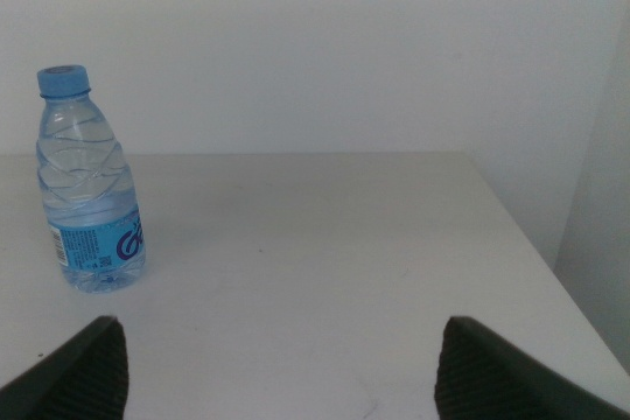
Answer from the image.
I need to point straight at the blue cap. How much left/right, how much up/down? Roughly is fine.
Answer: left by 13 cm; up by 3 cm
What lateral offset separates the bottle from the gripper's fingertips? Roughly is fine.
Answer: left by 12 cm
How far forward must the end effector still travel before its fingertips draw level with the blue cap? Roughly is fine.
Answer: 24 cm
